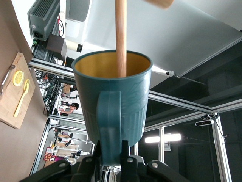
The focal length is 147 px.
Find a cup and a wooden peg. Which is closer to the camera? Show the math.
Cup: pixel (113, 98), depth ~ 10.9 cm
Wooden peg: pixel (121, 38), depth ~ 13.2 cm
Comparison: 10.9 < 13.2
Answer: cup
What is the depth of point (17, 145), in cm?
81.9
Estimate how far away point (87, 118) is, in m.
0.140
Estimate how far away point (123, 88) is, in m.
0.115
